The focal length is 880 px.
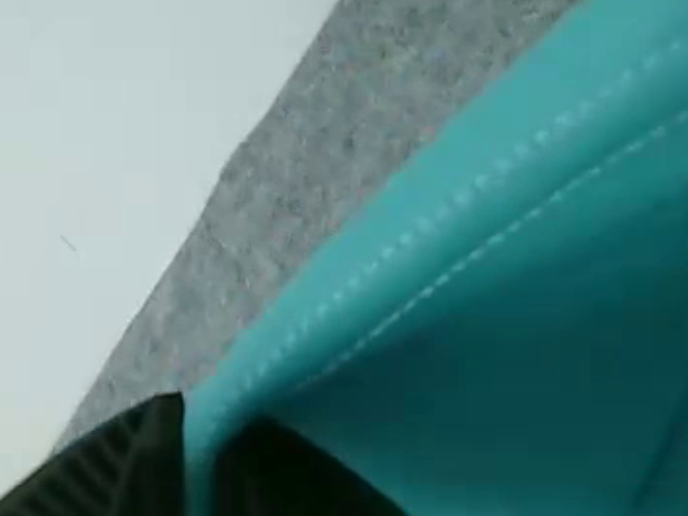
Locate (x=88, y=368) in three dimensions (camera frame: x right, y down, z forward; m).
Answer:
(-0.129, 0.056, 0.434)

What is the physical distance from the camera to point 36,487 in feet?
0.34

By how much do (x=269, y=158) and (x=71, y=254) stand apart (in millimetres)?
102

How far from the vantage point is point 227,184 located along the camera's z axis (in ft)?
1.28

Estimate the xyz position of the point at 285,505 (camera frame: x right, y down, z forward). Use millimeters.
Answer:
(-7, 30, 106)

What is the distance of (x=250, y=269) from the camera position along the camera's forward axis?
1.203ft

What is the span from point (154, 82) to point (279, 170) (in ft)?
0.21

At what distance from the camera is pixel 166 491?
4.60 inches

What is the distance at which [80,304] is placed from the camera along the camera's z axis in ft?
1.34

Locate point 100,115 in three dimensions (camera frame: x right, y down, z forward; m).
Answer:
(-0.100, -0.059, 0.354)

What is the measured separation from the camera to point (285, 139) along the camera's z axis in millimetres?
368

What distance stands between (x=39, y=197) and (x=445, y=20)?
0.595ft

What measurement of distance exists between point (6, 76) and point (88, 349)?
5.97 inches

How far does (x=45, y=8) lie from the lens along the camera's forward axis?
31.9 cm

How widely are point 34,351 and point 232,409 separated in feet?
1.05

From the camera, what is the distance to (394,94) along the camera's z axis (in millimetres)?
328

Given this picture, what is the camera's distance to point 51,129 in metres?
0.35
